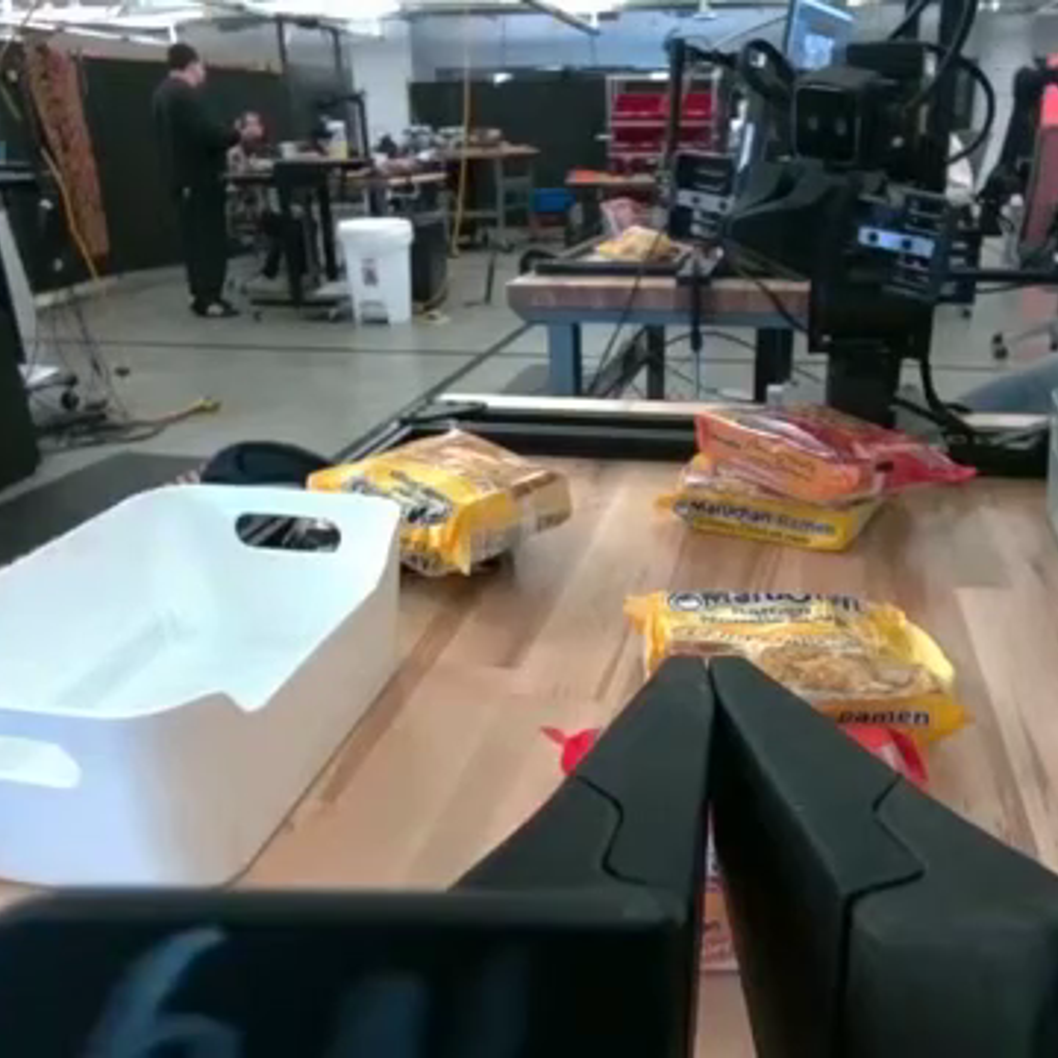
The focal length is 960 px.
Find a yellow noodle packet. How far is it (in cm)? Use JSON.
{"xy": [718, 501], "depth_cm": 61.2}
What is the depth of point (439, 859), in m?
0.344
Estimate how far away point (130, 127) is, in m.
5.462
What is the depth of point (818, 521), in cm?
59.7
